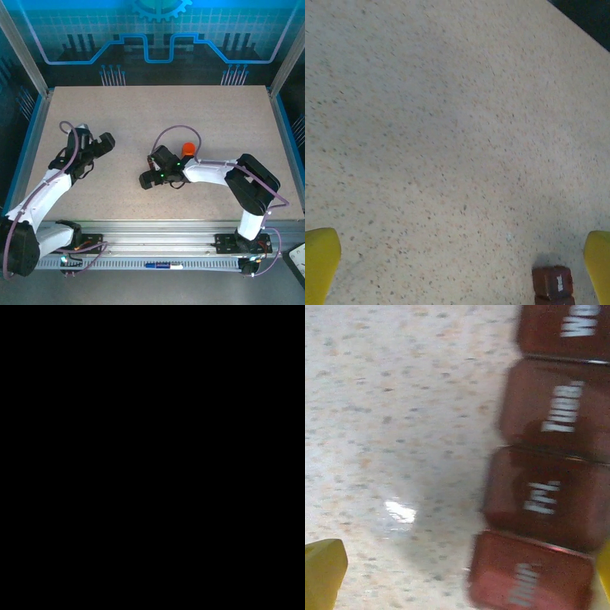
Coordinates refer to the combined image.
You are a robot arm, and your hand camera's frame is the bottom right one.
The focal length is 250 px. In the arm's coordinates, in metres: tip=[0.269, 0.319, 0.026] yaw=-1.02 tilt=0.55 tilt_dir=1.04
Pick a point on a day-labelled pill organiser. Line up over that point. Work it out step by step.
Day-labelled pill organiser: at (556, 474)
Where the gripper would land: (470, 551)
Gap right in the picture: about 0.029 m
Gap up in the picture: about 0.029 m
Picture right, in the arm's axes = (cos(yaw), sin(yaw)) = (cos(-1.02), sin(-1.02)) = (0.523, -0.852)
Picture up, in the arm's axes = (-sin(yaw), cos(yaw)) = (0.852, 0.523)
Move = gap right * picture right + gap up * picture up = 0.029 * (0.523, -0.852) + 0.029 * (0.852, 0.523) = (0.040, -0.010) m
Target = tip + move = (0.269, 0.319) + (0.040, -0.010) = (0.309, 0.309) m
Length of the move = sqrt(0.040^2 + (-0.010)^2) = 0.041 m
Lined up to begin with (within 0.02 m)? 0.041 >= 0.02, so no
